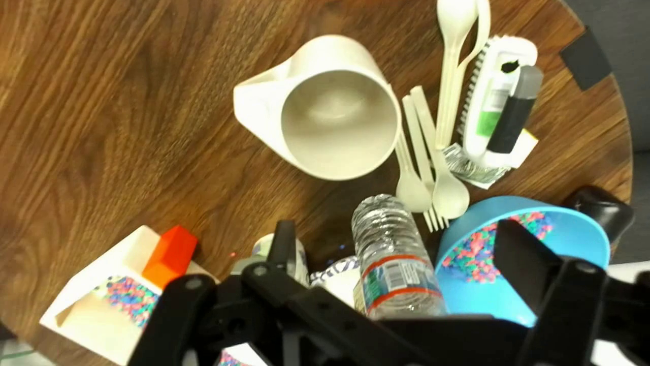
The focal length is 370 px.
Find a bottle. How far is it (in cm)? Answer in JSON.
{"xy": [402, 295], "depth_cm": 26.6}
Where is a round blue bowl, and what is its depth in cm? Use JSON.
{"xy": [576, 238], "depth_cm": 39.8}
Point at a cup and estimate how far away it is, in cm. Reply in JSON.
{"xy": [317, 105], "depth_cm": 33.6}
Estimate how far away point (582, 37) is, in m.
0.319
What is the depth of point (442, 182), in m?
0.383
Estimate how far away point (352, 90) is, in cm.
33.1
